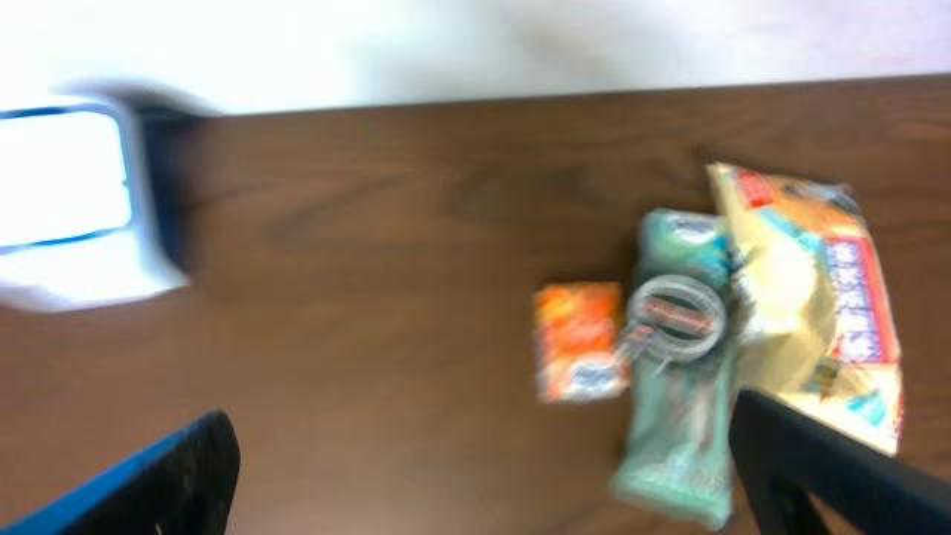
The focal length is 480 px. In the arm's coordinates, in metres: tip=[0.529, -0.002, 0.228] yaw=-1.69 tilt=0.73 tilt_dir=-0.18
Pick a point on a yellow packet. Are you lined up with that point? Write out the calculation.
Yellow packet: pixel (825, 297)
Going straight down, the gripper lands at: (450, 423)
Offset right in the picture ~ 0.229 m
Offset up in the picture ~ 0.076 m
Picture right, in the arm's axes = (cos(yaw), sin(yaw)) = (cos(-1.69), sin(-1.69)) = (-0.119, -0.993)
Picture up, in the arm's axes = (-sin(yaw), cos(yaw)) = (0.993, -0.119)
Move = offset right * picture right + offset up * picture up = 0.229 * (-0.119, -0.993) + 0.076 * (0.993, -0.119) = (0.048, -0.236) m
Goal = tip + move = (0.529, -0.002) + (0.048, -0.236) = (0.577, -0.238) m
Distance to move = sqrt(0.048**2 + (-0.236)**2) = 0.241 m
Lined up (within 0.02 m)? 0.241 >= 0.02, so no
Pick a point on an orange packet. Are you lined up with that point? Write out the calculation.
Orange packet: pixel (575, 341)
Going straight down, the gripper lands at: (450, 423)
Offset right in the picture ~ 0.083 m
Offset up in the picture ~ 0.054 m
Picture right, in the arm's axes = (cos(yaw), sin(yaw)) = (cos(-1.69), sin(-1.69)) = (-0.119, -0.993)
Picture up, in the arm's axes = (-sin(yaw), cos(yaw)) = (0.993, -0.119)
Move = offset right * picture right + offset up * picture up = 0.083 * (-0.119, -0.993) + 0.054 * (0.993, -0.119) = (0.044, -0.089) m
Goal = tip + move = (0.529, -0.002) + (0.044, -0.089) = (0.573, -0.091) m
Distance to move = sqrt(0.044**2 + (-0.089)**2) = 0.099 m
Lined up (within 0.02 m)? 0.099 >= 0.02, so no
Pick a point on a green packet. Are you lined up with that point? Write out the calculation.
Green packet: pixel (675, 393)
Going straight down, the gripper lands at: (450, 423)
Offset right in the picture ~ 0.145 m
Offset up in the picture ~ 0.020 m
Picture right, in the arm's axes = (cos(yaw), sin(yaw)) = (cos(-1.69), sin(-1.69)) = (-0.119, -0.993)
Picture up, in the arm's axes = (-sin(yaw), cos(yaw)) = (0.993, -0.119)
Move = offset right * picture right + offset up * picture up = 0.145 * (-0.119, -0.993) + 0.020 * (0.993, -0.119) = (0.003, -0.146) m
Goal = tip + move = (0.529, -0.002) + (0.003, -0.146) = (0.532, -0.148) m
Distance to move = sqrt(0.003**2 + (-0.146)**2) = 0.146 m
Lined up (within 0.02 m)? 0.146 >= 0.02, so no
